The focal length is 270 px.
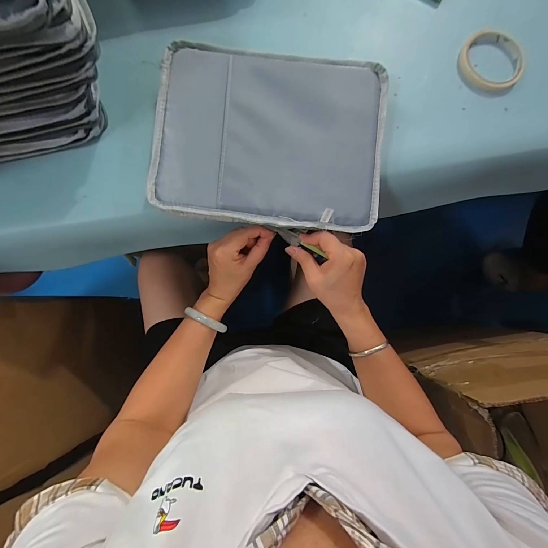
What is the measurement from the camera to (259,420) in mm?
239

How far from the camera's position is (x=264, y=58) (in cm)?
34.9

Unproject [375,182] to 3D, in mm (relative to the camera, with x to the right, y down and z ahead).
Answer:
(131, -119, 354)

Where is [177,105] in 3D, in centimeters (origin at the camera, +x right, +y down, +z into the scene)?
(-12.3, -21.3, 34.6)

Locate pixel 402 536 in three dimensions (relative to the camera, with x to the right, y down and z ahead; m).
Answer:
(0.080, 0.162, 0.169)

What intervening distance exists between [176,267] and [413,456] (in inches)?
20.91

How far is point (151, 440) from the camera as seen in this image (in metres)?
0.29

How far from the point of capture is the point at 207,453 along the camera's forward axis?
0.21 metres

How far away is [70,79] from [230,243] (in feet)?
0.81

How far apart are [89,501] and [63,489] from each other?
0.03 metres

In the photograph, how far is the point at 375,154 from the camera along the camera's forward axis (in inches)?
13.90

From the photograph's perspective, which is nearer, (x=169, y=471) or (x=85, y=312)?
(x=169, y=471)

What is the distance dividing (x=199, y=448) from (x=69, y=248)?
1.375 feet

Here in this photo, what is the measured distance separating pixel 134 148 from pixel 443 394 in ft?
2.04

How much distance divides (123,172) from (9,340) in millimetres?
328

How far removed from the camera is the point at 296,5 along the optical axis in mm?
393

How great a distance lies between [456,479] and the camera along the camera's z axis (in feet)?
0.67

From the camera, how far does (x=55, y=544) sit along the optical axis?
17.1cm

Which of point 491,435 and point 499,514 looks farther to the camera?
point 491,435

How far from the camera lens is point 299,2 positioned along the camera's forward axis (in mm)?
394

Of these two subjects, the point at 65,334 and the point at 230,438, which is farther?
the point at 65,334

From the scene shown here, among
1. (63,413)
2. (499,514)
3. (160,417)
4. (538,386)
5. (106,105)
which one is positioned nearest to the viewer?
(499,514)

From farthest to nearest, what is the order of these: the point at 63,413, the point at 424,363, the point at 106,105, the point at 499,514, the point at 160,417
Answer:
the point at 424,363 > the point at 63,413 > the point at 106,105 > the point at 160,417 > the point at 499,514
